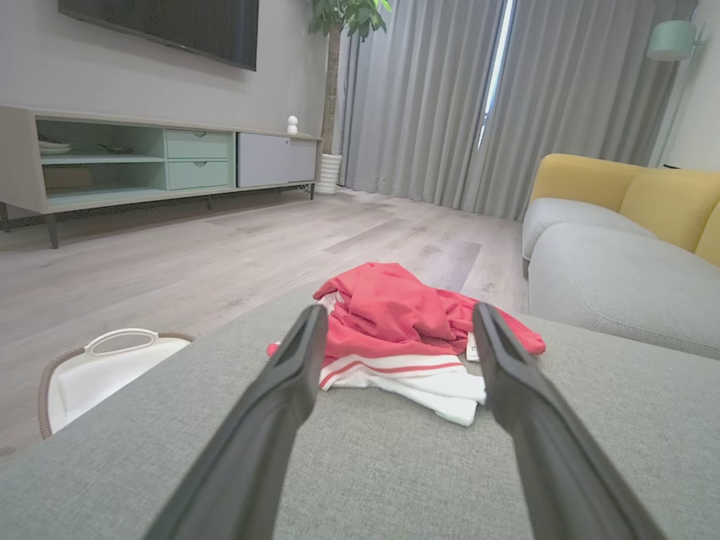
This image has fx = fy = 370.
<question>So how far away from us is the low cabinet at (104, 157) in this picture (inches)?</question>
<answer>approx. 65 in</answer>
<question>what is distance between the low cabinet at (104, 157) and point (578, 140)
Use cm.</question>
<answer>approx. 344 cm</answer>
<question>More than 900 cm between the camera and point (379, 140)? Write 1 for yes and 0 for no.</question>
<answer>0</answer>
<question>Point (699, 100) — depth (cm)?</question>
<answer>approx. 224 cm</answer>
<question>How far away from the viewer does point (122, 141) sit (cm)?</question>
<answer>approx. 189 cm</answer>
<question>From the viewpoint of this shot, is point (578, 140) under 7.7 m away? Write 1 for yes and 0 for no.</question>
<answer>1</answer>
